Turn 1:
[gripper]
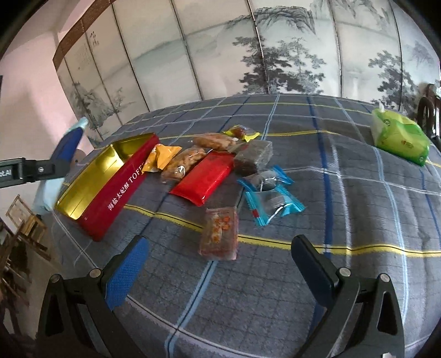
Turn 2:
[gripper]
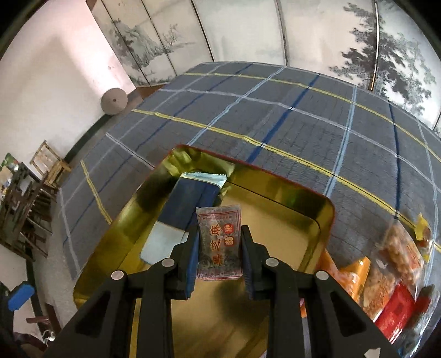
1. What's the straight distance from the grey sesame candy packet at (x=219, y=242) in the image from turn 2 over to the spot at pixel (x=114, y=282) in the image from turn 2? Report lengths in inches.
2.7 inches
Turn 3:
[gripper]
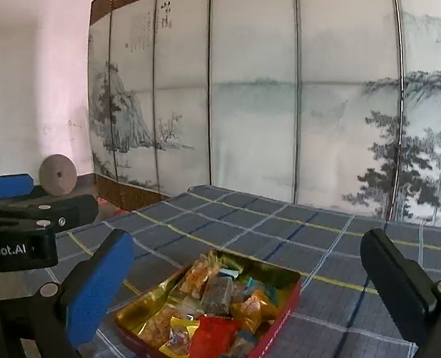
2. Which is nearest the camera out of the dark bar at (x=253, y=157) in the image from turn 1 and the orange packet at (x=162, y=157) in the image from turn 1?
The dark bar
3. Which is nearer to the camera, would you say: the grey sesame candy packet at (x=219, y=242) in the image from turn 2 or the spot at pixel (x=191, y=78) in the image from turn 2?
The grey sesame candy packet at (x=219, y=242) in the image from turn 2
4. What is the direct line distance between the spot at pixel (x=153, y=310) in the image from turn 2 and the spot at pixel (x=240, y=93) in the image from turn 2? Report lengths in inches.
17.8 inches
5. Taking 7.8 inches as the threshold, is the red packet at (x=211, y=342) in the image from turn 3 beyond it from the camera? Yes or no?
Yes
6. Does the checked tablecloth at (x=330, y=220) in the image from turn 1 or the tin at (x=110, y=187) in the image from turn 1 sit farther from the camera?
The tin
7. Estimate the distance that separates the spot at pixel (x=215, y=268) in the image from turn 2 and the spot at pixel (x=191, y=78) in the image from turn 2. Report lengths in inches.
25.1 inches
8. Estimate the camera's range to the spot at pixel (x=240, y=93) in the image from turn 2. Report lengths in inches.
15.2 inches
